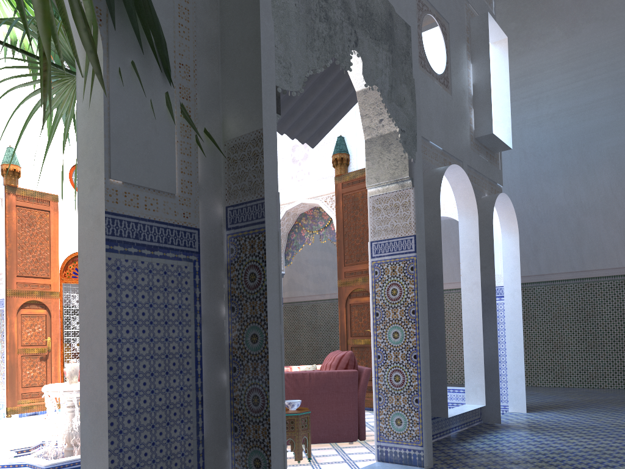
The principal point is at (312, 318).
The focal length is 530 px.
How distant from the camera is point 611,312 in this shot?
247 inches

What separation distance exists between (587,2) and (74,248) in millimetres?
6865

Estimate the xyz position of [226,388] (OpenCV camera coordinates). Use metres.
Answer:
(-0.33, 0.27, 2.08)

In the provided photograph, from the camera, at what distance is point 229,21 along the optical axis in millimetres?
2093

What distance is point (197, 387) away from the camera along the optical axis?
195 centimetres

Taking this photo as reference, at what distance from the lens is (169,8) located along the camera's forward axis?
1.91 metres

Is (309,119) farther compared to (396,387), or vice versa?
(309,119)

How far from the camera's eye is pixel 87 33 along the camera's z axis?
1083 millimetres

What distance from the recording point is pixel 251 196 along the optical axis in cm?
201

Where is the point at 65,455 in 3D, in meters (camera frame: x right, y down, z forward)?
(-1.75, 0.96, 3.79)

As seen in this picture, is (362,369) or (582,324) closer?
(362,369)

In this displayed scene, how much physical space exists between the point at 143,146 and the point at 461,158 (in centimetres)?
287

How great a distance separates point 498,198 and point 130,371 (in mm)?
3688

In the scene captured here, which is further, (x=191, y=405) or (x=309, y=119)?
(x=309, y=119)

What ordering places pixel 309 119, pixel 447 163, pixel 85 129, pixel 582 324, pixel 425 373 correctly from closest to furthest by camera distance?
1. pixel 85 129
2. pixel 425 373
3. pixel 309 119
4. pixel 447 163
5. pixel 582 324

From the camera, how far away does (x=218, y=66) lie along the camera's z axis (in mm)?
2118

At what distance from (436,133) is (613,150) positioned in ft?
12.4

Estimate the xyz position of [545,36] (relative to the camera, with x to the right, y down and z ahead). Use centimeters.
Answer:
(295, -357, 675)

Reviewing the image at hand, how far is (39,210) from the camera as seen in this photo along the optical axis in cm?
606

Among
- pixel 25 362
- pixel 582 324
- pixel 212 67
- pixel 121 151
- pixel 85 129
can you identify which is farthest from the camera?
pixel 582 324

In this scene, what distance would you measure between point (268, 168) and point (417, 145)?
4.06 ft

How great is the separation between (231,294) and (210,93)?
786 mm

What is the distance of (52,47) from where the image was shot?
6.56 feet
